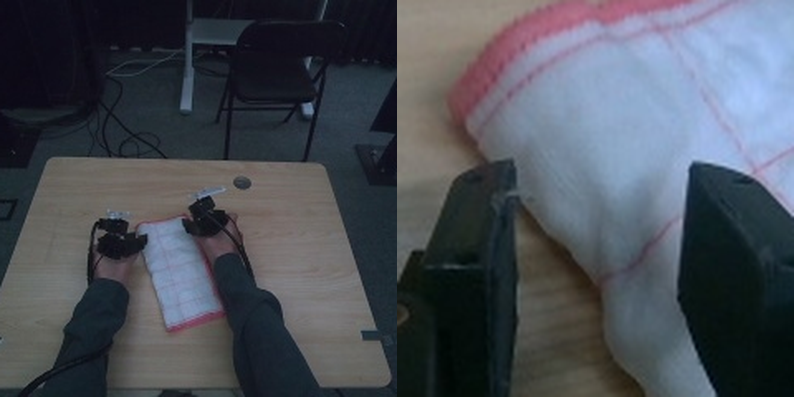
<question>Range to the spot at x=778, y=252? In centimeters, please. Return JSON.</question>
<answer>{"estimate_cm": 7.6}</answer>
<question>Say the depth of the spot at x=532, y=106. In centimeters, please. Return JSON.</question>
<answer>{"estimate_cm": 10.6}</answer>
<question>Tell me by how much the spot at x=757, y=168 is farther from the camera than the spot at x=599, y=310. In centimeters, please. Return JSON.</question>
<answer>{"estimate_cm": 2.1}</answer>
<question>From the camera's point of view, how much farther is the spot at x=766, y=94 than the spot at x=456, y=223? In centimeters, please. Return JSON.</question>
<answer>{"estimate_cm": 6.5}</answer>
